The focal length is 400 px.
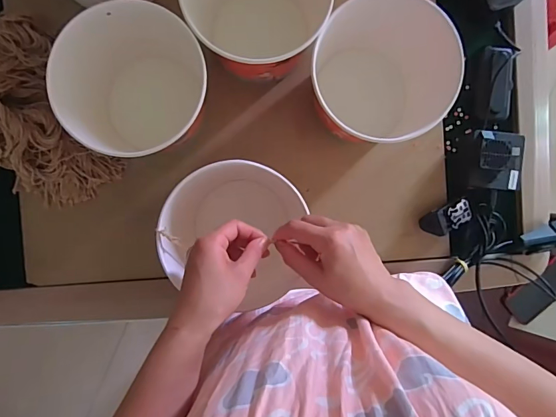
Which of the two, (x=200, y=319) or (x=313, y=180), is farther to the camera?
(x=313, y=180)

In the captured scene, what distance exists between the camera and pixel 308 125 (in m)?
0.557

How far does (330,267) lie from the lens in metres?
0.375

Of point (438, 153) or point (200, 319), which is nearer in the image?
point (200, 319)

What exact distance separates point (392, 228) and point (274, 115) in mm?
235

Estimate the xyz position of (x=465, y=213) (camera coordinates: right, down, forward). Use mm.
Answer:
(257, 7, 552)

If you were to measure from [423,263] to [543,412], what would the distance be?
249 millimetres

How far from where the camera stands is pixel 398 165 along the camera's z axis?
1.883 feet

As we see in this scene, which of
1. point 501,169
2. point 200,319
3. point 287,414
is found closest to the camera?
point 287,414

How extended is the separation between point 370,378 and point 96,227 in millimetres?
424

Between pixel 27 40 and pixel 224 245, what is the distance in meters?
0.358

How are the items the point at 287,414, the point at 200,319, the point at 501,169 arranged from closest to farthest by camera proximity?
1. the point at 287,414
2. the point at 200,319
3. the point at 501,169

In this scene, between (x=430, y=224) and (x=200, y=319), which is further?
(x=430, y=224)

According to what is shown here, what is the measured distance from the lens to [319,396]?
0.295 metres

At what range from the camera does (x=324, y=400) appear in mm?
292

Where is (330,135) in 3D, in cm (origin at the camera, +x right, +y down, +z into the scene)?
(7.2, -10.1, 55.5)

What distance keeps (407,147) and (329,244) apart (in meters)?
0.270

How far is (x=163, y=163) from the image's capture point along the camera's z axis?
56.0 cm

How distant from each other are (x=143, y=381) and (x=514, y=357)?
1.091 ft

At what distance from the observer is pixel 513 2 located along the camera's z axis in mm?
540

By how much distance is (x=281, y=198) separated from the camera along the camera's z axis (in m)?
0.533

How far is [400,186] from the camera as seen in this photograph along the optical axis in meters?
0.580

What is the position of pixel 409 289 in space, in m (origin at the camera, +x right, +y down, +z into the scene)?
(0.128, 0.079, 0.392)
